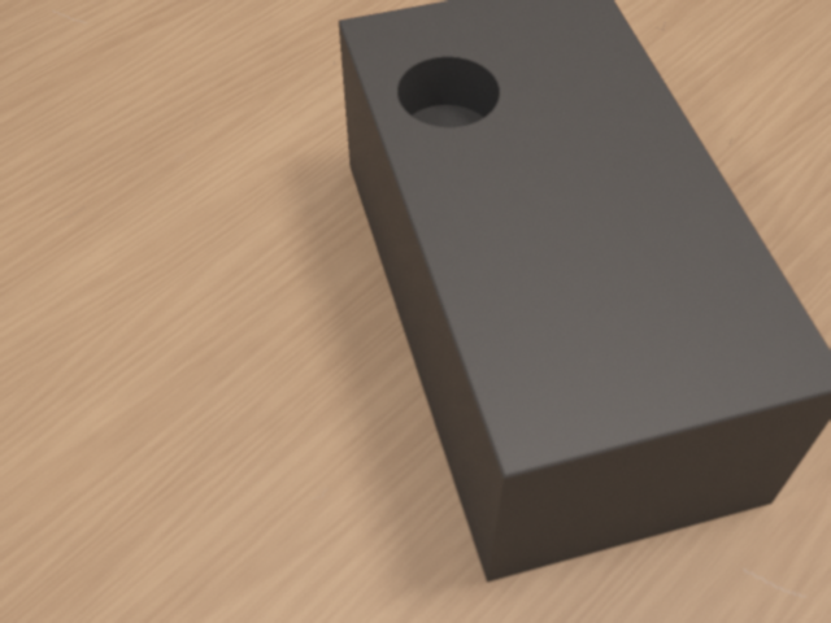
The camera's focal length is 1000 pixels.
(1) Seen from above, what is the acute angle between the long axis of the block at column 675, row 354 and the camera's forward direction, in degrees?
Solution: 16
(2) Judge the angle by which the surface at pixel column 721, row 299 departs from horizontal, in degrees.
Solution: 0
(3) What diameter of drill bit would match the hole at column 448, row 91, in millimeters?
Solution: 30
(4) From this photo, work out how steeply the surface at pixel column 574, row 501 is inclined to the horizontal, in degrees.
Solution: 90
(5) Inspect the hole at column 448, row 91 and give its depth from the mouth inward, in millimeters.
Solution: 20
